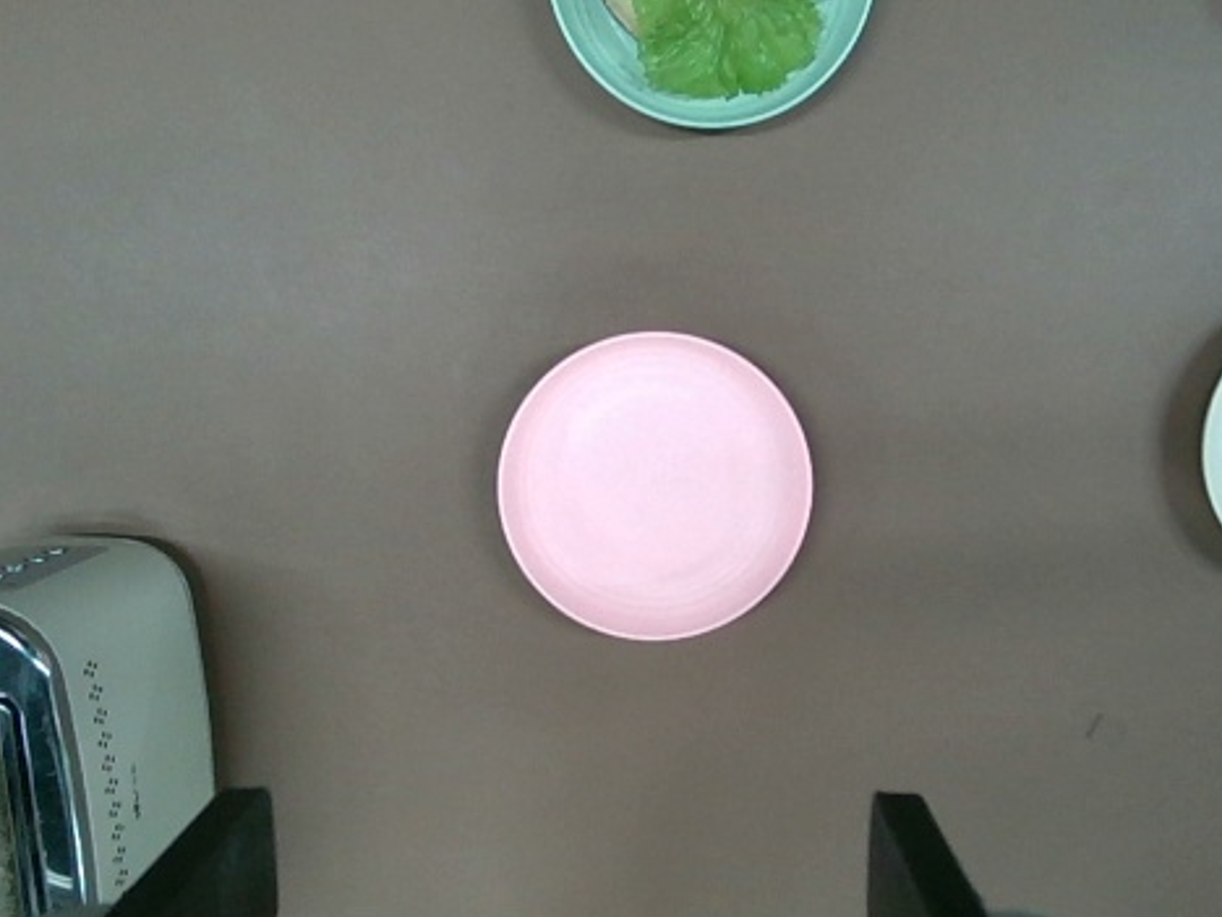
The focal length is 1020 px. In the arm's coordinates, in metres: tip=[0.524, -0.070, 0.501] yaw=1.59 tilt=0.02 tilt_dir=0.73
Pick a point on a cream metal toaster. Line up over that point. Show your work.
Cream metal toaster: at (48, 654)
Where the gripper would land: (609, 487)
Gap right in the picture ≈ -0.281 m
Gap up in the picture ≈ -0.060 m
Picture right, in the arm's axes = (cos(yaw), sin(yaw)) = (cos(1.59), sin(1.59)) = (-0.019, 1.000)
Picture up, in the arm's axes = (-sin(yaw), cos(yaw)) = (-1.000, -0.019)
Move = gap right × picture right + gap up × picture up = -0.281 × (-0.019, 1.000) + (-0.060) × (-1.000, -0.019) = (0.065, -0.280) m
Target = tip + move = (0.524, -0.070) + (0.065, -0.280) = (0.589, -0.350) m
Distance to move = √(0.065² + (-0.280)²) = 0.287 m
Lined up before moving (within 0.02 m)? 0.287 ≥ 0.02, so no
